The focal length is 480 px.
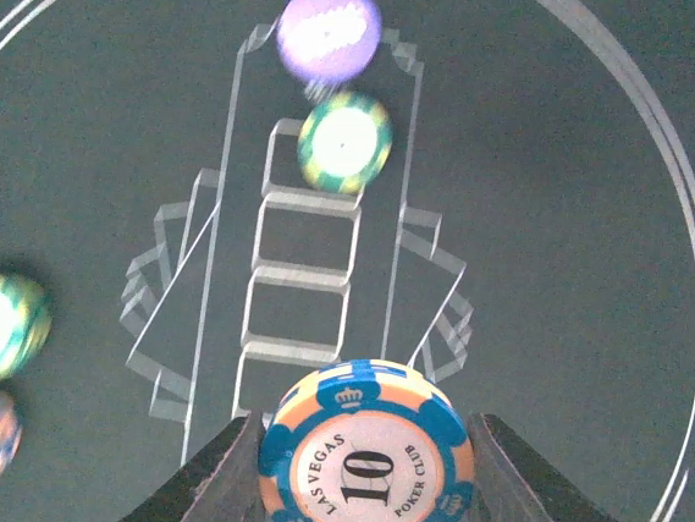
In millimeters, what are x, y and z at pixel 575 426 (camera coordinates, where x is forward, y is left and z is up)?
(220, -107, -77)

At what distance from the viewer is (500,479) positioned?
7.0 centimetres

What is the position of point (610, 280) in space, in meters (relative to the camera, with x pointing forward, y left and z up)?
(0.223, -0.124, -0.009)

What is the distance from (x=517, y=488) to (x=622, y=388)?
0.630ft

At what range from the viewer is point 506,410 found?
0.723 ft

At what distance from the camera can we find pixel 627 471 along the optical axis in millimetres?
218

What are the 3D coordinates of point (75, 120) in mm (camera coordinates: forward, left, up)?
(229, 130, 67)

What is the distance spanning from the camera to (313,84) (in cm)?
22.8

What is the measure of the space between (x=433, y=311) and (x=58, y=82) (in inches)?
8.24

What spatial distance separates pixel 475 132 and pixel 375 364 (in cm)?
16.9

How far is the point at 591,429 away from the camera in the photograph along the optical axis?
0.220 m

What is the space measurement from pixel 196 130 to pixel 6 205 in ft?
0.319

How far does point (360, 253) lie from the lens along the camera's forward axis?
224mm

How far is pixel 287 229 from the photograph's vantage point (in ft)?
0.739

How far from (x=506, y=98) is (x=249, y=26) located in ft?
0.417

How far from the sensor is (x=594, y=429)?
0.220 meters

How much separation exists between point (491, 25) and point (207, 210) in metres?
0.162

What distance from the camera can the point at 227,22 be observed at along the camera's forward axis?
0.230 metres
